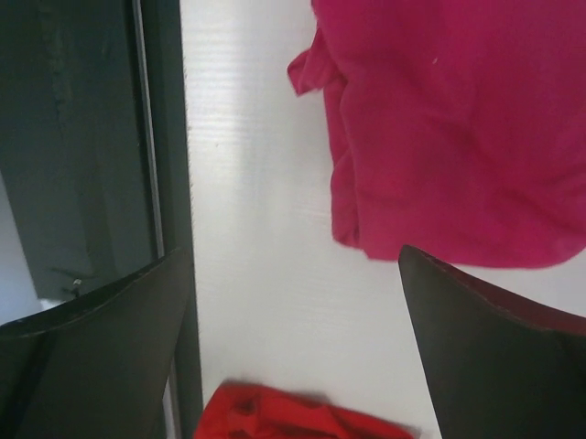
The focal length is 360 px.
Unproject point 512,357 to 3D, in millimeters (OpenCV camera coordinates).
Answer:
(48, 30, 79)

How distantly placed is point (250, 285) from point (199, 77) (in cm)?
17.7

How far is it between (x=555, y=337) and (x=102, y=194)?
32.4cm

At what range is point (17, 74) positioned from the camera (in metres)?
0.272

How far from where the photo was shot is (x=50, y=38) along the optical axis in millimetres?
257

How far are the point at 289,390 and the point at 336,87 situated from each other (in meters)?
0.310

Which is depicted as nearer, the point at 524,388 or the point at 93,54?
the point at 524,388

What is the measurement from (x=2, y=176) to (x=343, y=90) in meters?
0.308

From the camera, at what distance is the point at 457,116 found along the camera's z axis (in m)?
0.209

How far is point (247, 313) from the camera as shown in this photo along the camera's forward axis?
1.111 feet

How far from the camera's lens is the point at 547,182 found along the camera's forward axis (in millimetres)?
212

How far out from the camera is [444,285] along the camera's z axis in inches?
4.46

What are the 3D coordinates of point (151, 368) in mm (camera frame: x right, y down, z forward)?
(-40, 40, 99)

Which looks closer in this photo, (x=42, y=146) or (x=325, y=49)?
(x=325, y=49)

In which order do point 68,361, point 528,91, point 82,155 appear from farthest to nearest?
point 82,155 > point 528,91 > point 68,361

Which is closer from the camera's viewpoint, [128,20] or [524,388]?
[524,388]

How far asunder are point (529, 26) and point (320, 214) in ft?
0.555

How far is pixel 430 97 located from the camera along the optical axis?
0.208 m

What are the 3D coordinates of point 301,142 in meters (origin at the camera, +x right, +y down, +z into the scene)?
(0.005, -0.059, 0.259)

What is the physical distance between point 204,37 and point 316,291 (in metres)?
0.215

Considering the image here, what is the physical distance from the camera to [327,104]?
9.00 inches

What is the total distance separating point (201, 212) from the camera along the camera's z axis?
298mm

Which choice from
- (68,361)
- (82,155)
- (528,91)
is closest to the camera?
(68,361)
